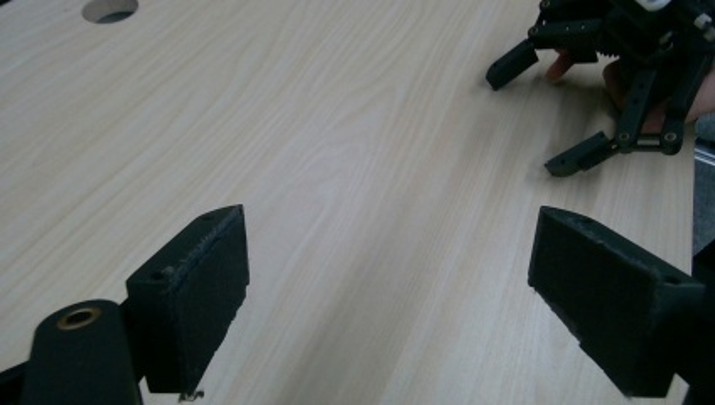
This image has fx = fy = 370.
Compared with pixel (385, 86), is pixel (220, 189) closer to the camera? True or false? true
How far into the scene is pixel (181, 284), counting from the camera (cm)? 6.5 centimetres
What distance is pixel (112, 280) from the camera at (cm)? 21.2 centimetres
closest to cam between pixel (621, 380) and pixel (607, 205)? pixel (621, 380)
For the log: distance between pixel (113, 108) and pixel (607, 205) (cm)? 37.4 centimetres
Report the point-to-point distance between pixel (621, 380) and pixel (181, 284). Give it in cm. 8.4 centimetres
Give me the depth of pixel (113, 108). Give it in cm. 28.1 centimetres
